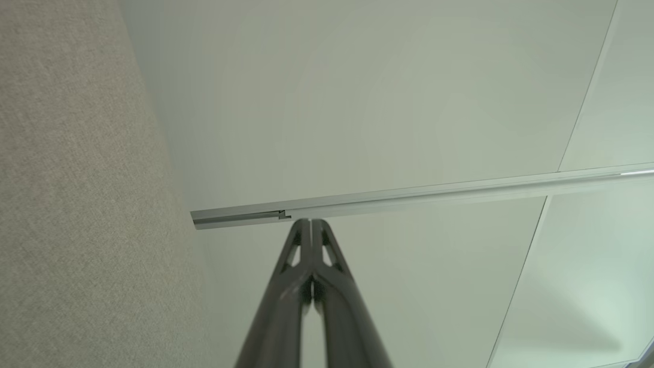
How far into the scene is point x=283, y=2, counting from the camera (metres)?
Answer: 0.452 metres.
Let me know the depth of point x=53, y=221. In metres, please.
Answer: 0.170 metres.
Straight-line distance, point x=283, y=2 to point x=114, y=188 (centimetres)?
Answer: 37.7 centimetres.
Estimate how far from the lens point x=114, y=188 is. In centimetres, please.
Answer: 23.4 centimetres.
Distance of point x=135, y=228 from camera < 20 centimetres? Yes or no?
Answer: No.
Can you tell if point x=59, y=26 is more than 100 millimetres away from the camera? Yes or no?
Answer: Yes.
